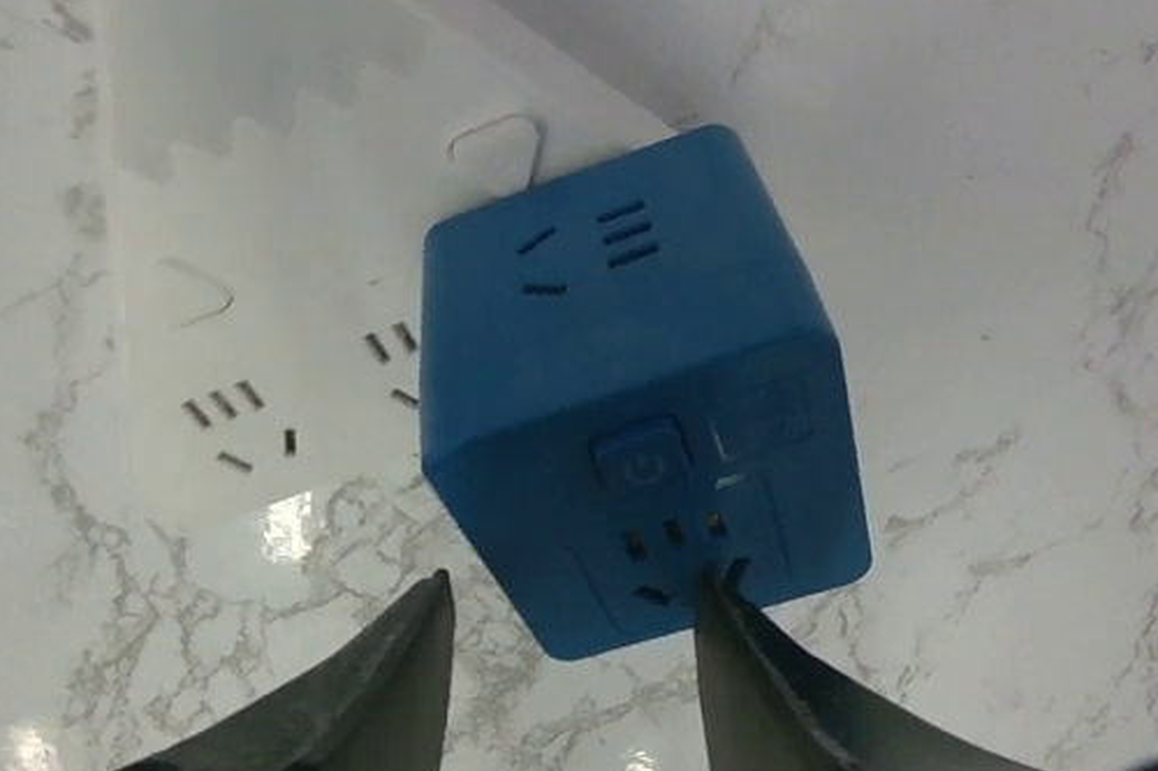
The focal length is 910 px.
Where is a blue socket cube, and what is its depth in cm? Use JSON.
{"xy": [638, 408], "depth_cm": 12.8}
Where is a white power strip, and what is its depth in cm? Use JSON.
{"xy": [318, 96], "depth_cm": 16.0}
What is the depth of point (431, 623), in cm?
12.9
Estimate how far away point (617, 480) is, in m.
0.135
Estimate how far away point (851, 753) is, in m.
0.079
